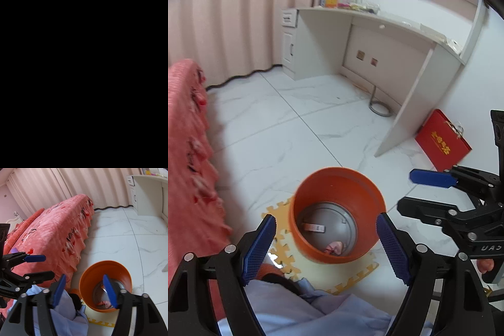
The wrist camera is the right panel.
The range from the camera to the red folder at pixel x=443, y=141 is 34.4 inches.
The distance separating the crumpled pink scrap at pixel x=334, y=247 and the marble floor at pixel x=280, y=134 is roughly 27.2 inches.
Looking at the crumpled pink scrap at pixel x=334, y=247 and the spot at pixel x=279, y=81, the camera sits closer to the crumpled pink scrap at pixel x=334, y=247.
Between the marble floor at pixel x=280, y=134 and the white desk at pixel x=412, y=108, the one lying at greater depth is the marble floor.
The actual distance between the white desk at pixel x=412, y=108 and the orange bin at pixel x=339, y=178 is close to 21.5 inches.
